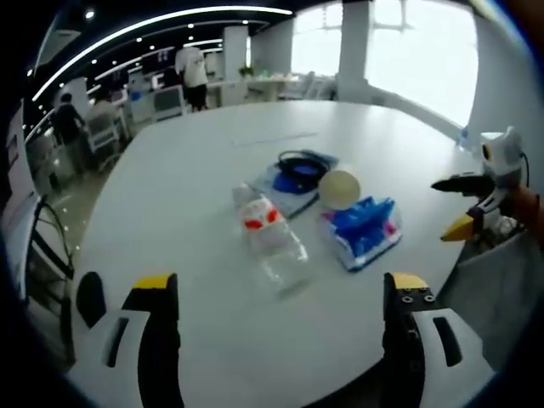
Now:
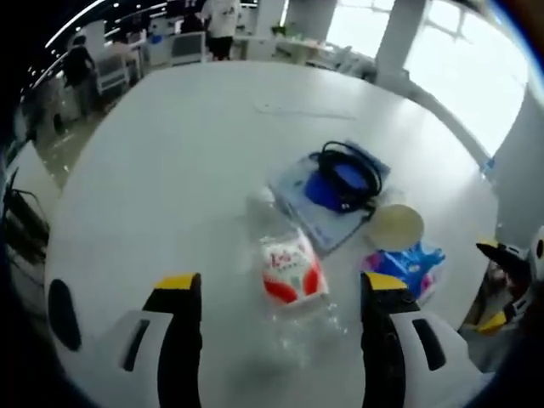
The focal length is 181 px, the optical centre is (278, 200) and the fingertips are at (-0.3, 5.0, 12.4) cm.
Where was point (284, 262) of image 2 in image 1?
[254, 209]
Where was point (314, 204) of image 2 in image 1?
[280, 192]
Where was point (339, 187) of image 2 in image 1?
[296, 178]
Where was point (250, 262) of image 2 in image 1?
[239, 231]
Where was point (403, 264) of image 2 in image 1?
[358, 216]
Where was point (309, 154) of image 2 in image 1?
[275, 163]
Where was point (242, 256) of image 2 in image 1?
[233, 231]
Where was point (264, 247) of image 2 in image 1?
[243, 206]
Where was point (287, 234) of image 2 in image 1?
[256, 198]
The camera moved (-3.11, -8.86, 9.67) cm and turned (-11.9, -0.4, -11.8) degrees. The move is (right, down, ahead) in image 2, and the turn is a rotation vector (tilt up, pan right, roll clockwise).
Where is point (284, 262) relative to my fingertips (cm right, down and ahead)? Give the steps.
In image 1: (254, 209)
Lens distortion: small
Without the rotation = (254, 209) rotated by (11.9, 0.4, 11.8) degrees = (258, 166)
Shift in y = 166 - 262 = -96 px
Pixels from centre = 166 - 200 = -34 px
Depth = (focal length * move down - pixels from centre * move ahead) / shift = (181 * (-8.86) - (-34) * 9.67) / (-96) = (-1603.66 - (-328.78)) / (-96) = -1274.88 / (-96) = 13.3 cm
Right of the camera ≈ 0.4 cm
Down from the camera ≈ 4.7 cm
From the fingertips = (right, down, depth) - fingertips = (0.4, 4.7, 13.3) - (-0.3, 5.0, 12.4) = (0.7, -0.3, 0.9) cm
Would closing now pinch that exact spot? maybe
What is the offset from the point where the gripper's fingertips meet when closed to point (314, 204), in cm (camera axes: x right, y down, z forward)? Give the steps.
In image 1: (280, 192)
Lens distortion: small
Without the rotation = (280, 192) rotated by (11.9, 0.4, 11.8) degrees = (287, 154)
Shift in y = 154 - 204 = -50 px
Pixels from centre = 154 - 200 = -46 px
Depth = (focal length * move down - pixels from centre * move ahead) / shift = (181 * (-8.86) - (-46) * 9.67) / (-50) = (-1603.66 - (-444.82)) / (-50) = -1158.84 / (-50) = 23.2 cm
Right of the camera = (x - centre x) * depth / focal length = (314 - 278) * 23.2 / 181 = 4.6 cm
Down from the camera = (y - centre y) * depth / focal length = (204 - 200) * 23.2 / 181 = 0.5 cm
From the fingertips = (right, down, depth) - fingertips = (4.6, 0.5, 23.2) - (-0.3, 5.0, 12.4) = (4.9, -4.5, 10.8) cm
Would closing now pinch that exact spot? no
